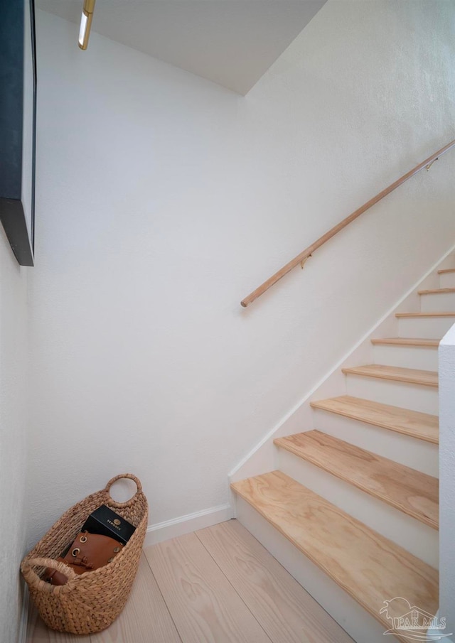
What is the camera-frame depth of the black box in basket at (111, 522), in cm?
121.9
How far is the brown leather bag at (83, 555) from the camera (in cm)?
114.7
